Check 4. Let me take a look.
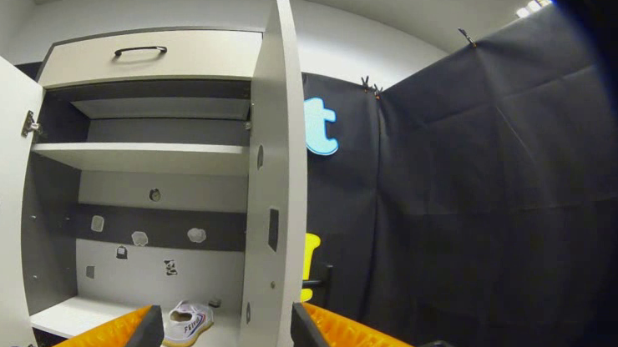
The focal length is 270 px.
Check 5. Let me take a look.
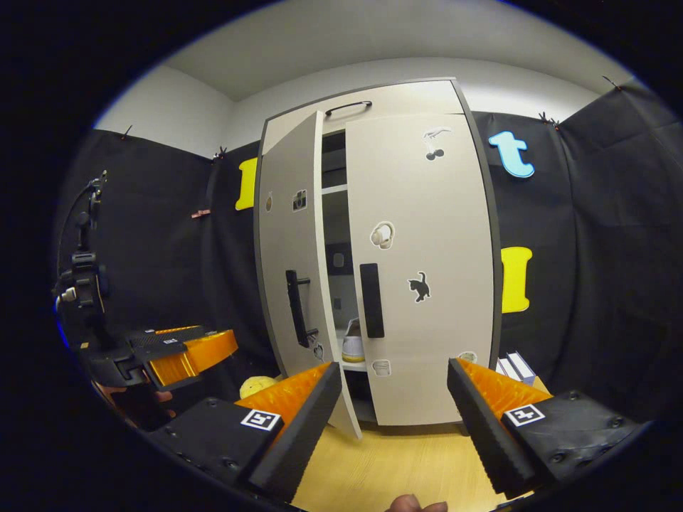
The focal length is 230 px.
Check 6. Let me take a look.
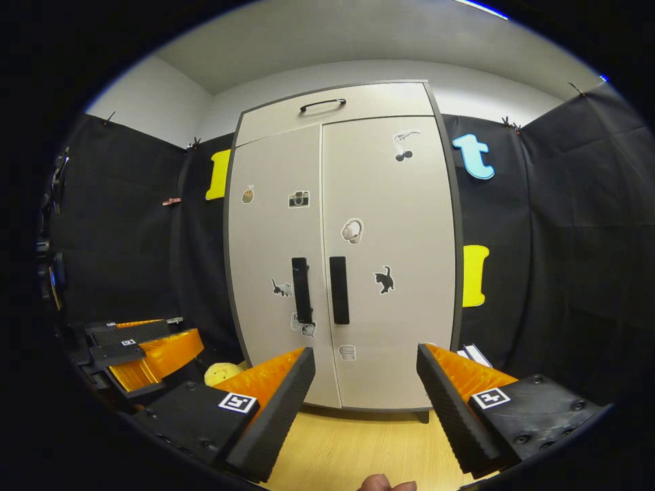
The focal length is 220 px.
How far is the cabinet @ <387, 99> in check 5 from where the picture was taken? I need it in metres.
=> 0.406 meters, roughly.
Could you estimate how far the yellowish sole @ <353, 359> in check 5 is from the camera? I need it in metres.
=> The camera is 0.501 meters from the yellowish sole @ <353, 359> in check 5.
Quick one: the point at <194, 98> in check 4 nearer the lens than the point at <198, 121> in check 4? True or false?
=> true
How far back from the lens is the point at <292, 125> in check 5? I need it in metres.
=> The point at <292, 125> in check 5 sits about 0.493 meters away.
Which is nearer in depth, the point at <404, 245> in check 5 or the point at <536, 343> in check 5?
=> The point at <404, 245> in check 5 is closer.
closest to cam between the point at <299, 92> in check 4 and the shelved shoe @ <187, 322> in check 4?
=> Going with the point at <299, 92> in check 4.
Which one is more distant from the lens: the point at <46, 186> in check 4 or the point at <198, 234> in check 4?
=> The point at <198, 234> in check 4, it's more distant.
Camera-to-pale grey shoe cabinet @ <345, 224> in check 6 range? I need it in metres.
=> Around 0.420 meters.
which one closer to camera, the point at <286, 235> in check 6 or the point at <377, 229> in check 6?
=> The point at <377, 229> in check 6 sits closer.
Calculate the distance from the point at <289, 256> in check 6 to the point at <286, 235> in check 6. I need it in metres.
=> About 0.051 meters.
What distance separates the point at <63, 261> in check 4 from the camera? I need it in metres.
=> Somewhere near 0.435 meters.
